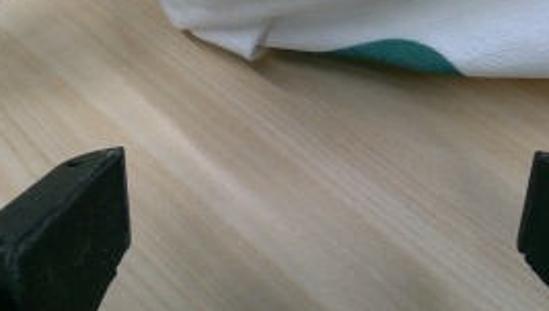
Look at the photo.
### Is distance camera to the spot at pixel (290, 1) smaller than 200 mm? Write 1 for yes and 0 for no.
1

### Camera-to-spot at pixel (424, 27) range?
119 mm

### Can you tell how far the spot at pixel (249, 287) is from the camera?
124 mm

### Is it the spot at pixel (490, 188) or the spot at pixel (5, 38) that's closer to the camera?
the spot at pixel (490, 188)

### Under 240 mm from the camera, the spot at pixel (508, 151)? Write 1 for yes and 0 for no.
1

